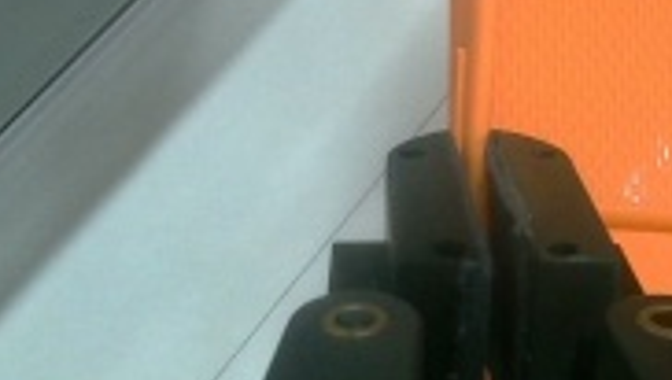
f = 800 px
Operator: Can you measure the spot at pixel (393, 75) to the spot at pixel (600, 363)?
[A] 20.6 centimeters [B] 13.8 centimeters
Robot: [B] 13.8 centimeters
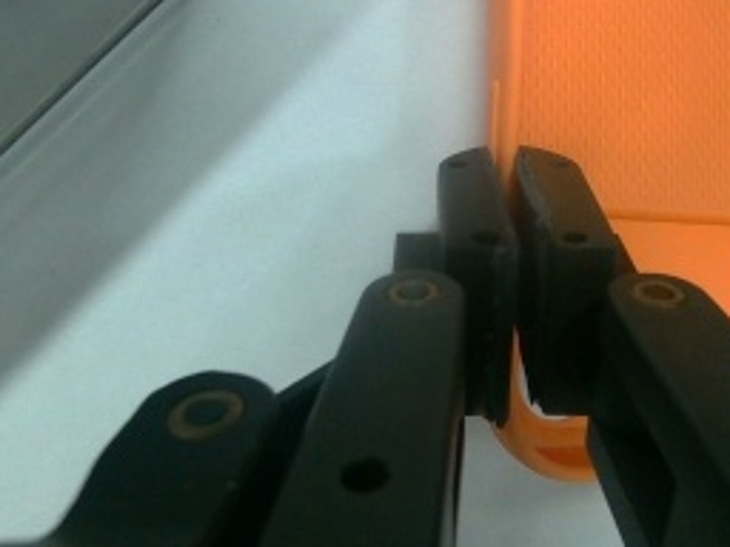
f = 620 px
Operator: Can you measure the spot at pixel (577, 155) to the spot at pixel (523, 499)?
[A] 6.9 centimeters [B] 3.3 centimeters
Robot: [A] 6.9 centimeters
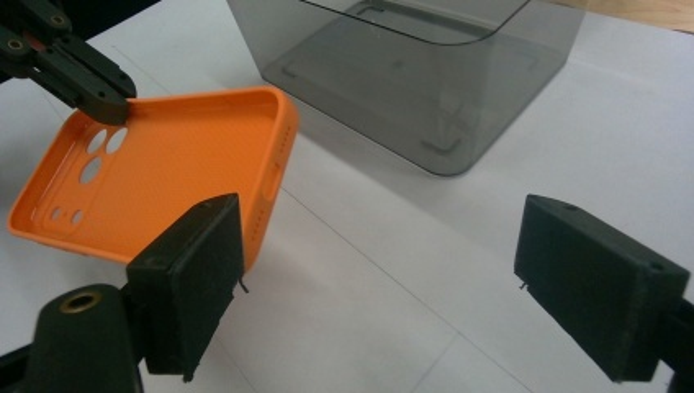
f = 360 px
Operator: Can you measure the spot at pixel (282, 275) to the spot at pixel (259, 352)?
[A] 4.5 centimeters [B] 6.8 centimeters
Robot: [A] 4.5 centimeters
